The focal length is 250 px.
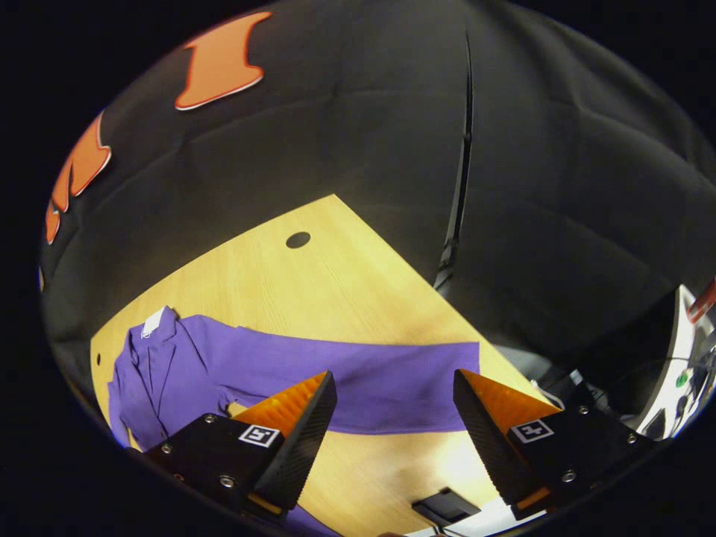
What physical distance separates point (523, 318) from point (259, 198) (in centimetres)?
96.3

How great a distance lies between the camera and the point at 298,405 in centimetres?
10.0

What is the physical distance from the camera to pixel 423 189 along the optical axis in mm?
669

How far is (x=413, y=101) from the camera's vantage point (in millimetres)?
411

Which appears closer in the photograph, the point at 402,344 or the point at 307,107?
the point at 402,344

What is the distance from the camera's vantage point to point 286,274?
427 millimetres

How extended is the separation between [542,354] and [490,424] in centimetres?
103.1

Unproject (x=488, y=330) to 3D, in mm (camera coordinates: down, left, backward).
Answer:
(332, -606, -972)

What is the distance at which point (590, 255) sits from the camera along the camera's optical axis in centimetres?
37.9

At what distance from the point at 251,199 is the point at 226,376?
42.4 centimetres

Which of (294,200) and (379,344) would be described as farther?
(294,200)

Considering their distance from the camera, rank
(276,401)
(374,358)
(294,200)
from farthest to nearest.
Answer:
(294,200), (374,358), (276,401)

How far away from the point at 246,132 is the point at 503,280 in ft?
2.865

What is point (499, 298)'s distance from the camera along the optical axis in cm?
78.8

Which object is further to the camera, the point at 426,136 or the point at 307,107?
the point at 426,136

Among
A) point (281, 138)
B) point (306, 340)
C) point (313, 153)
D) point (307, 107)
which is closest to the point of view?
point (306, 340)

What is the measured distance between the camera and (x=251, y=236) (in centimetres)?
55.5

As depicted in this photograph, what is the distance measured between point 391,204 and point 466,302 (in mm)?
625

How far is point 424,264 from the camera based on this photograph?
96.6 centimetres

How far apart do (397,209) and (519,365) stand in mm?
977

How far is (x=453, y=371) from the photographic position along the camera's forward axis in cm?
25.0

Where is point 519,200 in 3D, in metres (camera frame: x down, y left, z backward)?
(-0.207, -0.408, -0.496)

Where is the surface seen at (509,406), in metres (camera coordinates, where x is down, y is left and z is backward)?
(0.073, -0.067, -0.077)
